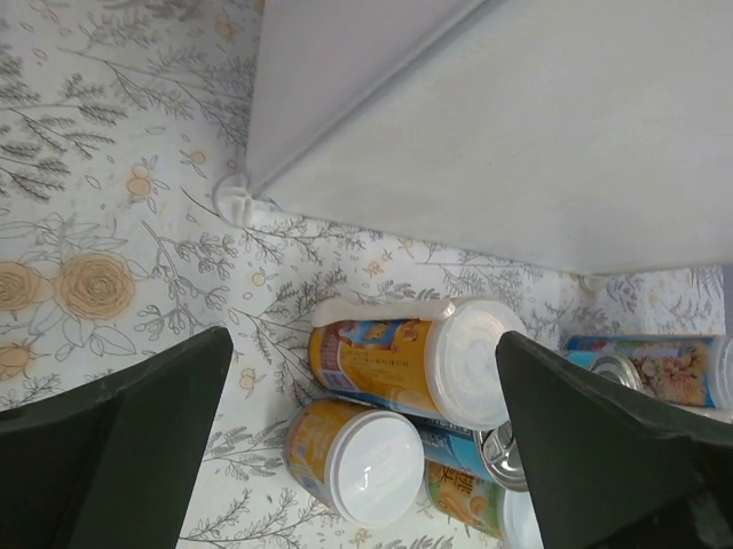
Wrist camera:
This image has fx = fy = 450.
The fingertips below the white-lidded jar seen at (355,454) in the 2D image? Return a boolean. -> false
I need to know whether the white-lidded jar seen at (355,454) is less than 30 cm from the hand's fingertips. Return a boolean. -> true
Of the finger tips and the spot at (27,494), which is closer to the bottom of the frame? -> the spot at (27,494)
